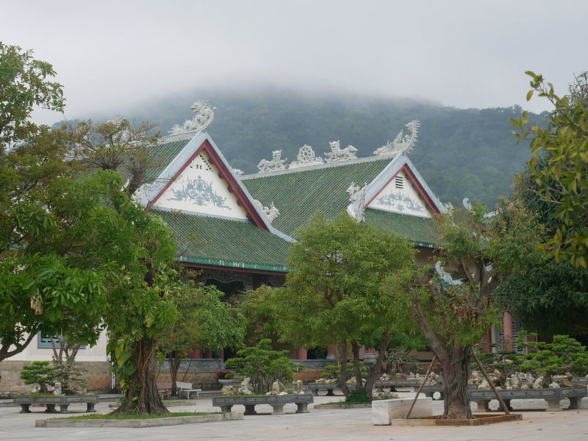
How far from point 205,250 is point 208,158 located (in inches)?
208

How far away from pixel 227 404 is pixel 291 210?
930 inches

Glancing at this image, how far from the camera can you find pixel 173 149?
35.7 meters

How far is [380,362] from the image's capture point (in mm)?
23979

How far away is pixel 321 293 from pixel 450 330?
726cm

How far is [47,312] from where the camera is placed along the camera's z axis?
10.1m

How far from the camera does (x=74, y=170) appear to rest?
509 inches

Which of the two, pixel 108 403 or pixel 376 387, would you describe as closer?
pixel 108 403

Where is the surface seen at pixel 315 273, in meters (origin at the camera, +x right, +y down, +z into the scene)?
(0.60, 1.45, 23.39)

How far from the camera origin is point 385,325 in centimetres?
2334

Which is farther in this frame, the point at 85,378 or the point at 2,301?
the point at 85,378

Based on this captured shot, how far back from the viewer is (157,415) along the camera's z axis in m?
17.8

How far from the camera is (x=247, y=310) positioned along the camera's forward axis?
3223cm

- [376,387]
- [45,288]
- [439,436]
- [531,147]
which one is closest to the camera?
[531,147]

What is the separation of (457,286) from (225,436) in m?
6.28

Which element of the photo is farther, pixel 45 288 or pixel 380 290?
pixel 380 290

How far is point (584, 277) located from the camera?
22154 mm

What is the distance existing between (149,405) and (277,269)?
17.0 meters

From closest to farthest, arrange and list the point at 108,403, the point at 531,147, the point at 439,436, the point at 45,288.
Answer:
1. the point at 531,147
2. the point at 45,288
3. the point at 439,436
4. the point at 108,403

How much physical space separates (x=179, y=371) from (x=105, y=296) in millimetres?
23509

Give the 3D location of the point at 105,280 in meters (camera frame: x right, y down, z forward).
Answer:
(-2.64, 0.84, 11.90)

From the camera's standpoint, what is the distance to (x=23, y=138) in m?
13.0

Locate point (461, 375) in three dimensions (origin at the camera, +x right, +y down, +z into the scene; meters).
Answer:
(3.24, 3.01, 16.54)
